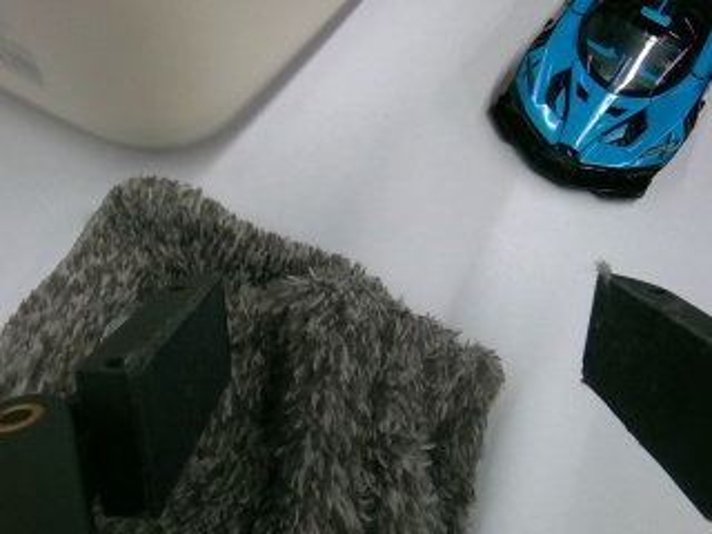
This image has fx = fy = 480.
From the camera, how far is the grey cloth located at (339, 368)? Answer in millimeters.
102 mm
What's the length of the vector from the grey cloth located at (339, 368) to the spot at (452, 475)? Answer in millimeters.
47 mm
Compute the depth of the spot at (261, 381) in camera coordinates. Answer in millimeters.
121 mm
How far is the spot at (452, 281) to the spot at (595, 437)? Answer in millimeters.
66 mm
In three-dimensional space, how far apart are the spot at (615, 386) and the spot at (261, 381)? Answer in millimeters.
79 mm
Is the spot at (452, 475) farther from the camera than the spot at (615, 386)?
yes
Find the depth of the spot at (452, 281). Answer in millimeters.
165 mm
i need the depth for the spot at (357, 345)
Answer in millimeters.
106 mm
